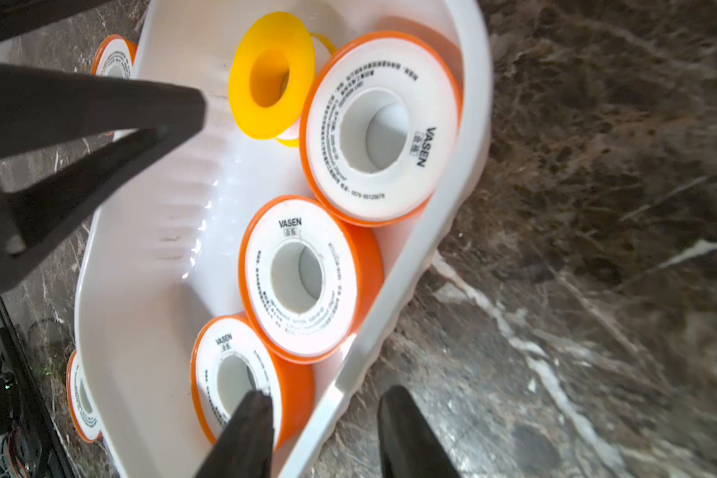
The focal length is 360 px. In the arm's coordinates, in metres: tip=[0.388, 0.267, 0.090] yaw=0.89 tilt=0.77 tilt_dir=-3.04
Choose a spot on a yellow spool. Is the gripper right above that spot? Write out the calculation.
Yellow spool: pixel (275, 58)
Spot straight below the gripper: (352, 388)
Gap right in the image ≈ -0.066 m
Gap up in the image ≈ 0.121 m
Image right, in the arm's axes = (cos(yaw), sin(yaw)) = (cos(0.89), sin(0.89)) = (0.629, 0.777)
Image up, in the arm's axes = (-sin(yaw), cos(yaw)) = (-0.777, 0.629)
Move = gap right · image right + gap up · image up = -0.066 · (0.629, 0.777) + 0.121 · (-0.777, 0.629) = (-0.136, 0.025) m
Target = tip + move = (0.388, 0.267) + (-0.136, 0.025) = (0.252, 0.292) m
Length of the move = √((-0.136)² + 0.025²) = 0.138 m
Lined up (within 0.02 m)? 0.138 ≥ 0.02, so no
